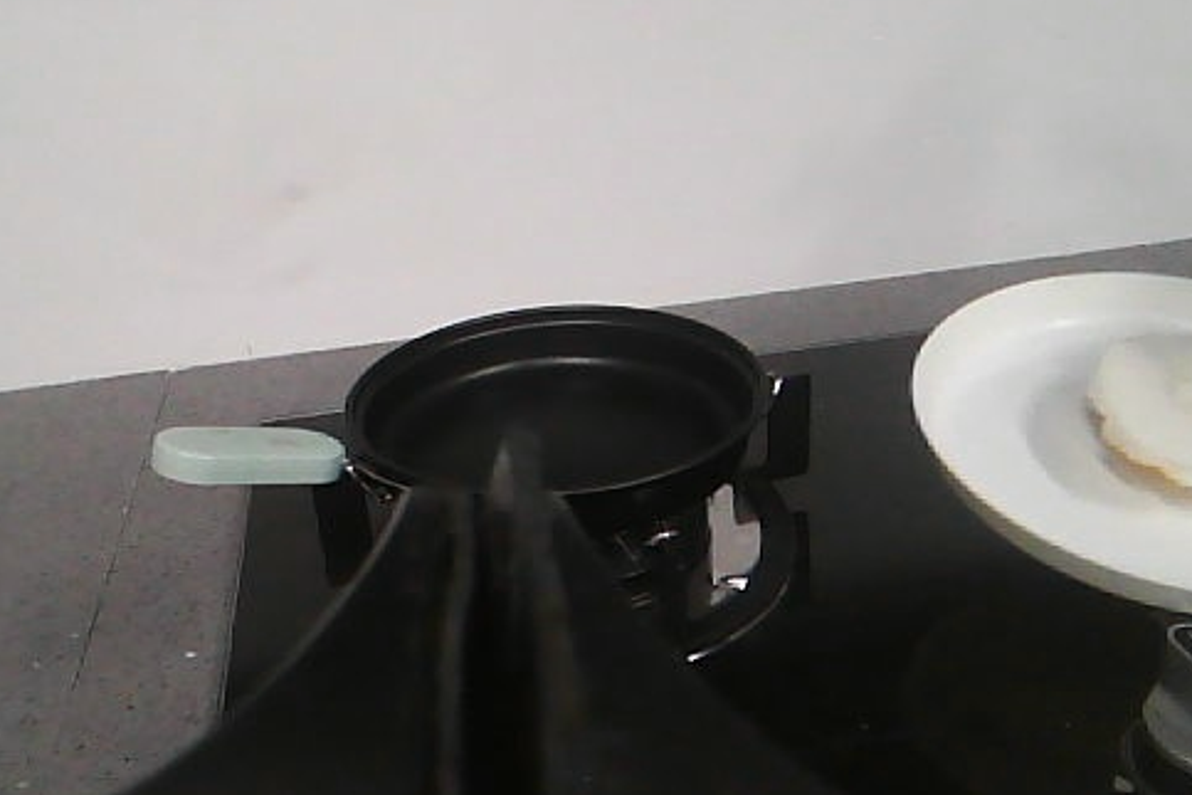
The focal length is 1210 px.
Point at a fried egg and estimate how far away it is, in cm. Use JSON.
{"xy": [1188, 406], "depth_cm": 40.2}
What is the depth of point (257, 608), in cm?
51.5
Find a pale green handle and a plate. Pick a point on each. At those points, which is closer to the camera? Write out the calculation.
Pale green handle: pixel (206, 455), depth ≈ 38.9 cm
Plate: pixel (1000, 378), depth ≈ 44.5 cm
Compare the depths: 38.9 < 44.5
Closer: pale green handle
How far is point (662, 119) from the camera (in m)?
0.74
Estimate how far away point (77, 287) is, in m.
0.74
